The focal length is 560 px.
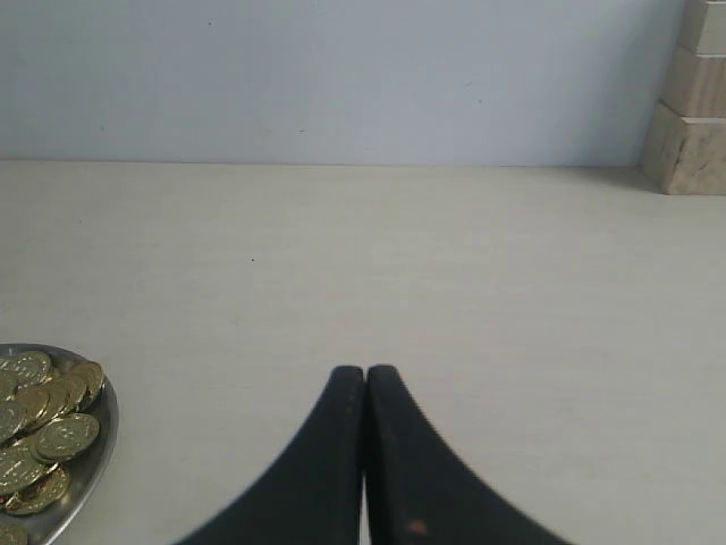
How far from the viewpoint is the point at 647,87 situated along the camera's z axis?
2.027ft

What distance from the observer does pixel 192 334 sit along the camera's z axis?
0.425 m

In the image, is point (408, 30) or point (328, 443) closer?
point (328, 443)

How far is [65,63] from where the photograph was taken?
65.6 cm

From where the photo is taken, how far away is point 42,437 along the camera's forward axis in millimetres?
330

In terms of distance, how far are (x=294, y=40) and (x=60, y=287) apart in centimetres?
35.0

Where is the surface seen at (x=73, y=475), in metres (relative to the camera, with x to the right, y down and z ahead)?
(-0.156, 0.121, 0.306)

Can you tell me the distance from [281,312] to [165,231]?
18.9 centimetres

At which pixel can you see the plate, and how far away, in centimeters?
(100,436), 32.9 centimeters

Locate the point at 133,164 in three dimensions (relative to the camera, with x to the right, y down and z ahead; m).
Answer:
(-0.286, -0.110, 0.707)

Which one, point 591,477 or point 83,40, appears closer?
point 591,477

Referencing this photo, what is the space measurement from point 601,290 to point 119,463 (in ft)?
1.229

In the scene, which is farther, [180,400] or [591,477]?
[180,400]

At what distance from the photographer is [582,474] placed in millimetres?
313

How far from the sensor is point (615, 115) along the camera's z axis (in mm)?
638

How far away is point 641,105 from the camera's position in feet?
2.063

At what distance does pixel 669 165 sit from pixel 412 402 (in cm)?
60.0

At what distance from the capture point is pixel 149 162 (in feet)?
2.331
